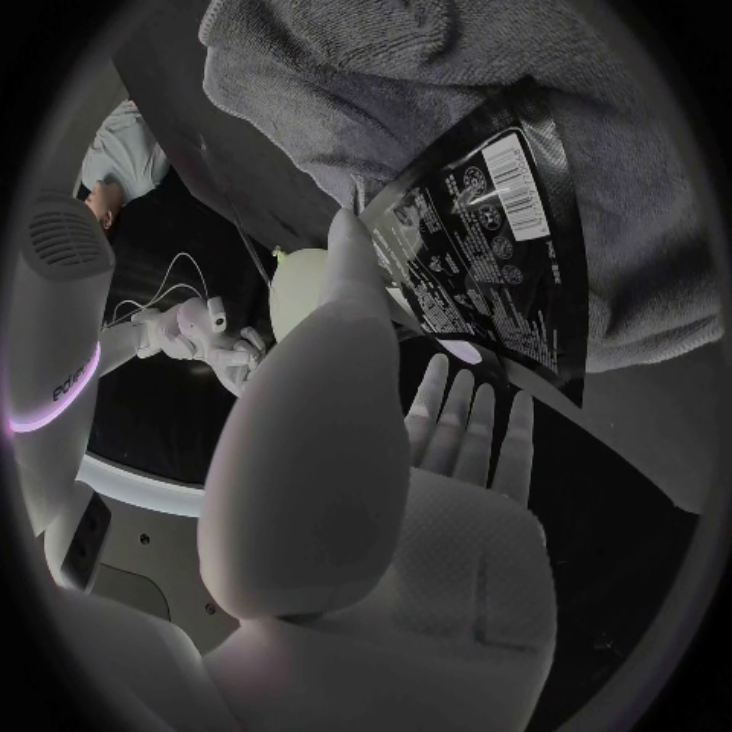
Input: Let me know the depth of point <476, 359>.
[A] 15.4 centimeters
[B] 25.0 centimeters
Output: B
Input: Let me know the depth of point <195, 458>.
[A] 120.7 centimeters
[B] 195.2 centimeters
[C] 315.7 centimeters
Output: A
Input: Let me know the depth of point <227, 397>.
[A] 26.8 centimeters
[B] 124.8 centimeters
[C] 57.8 centimeters
Output: B
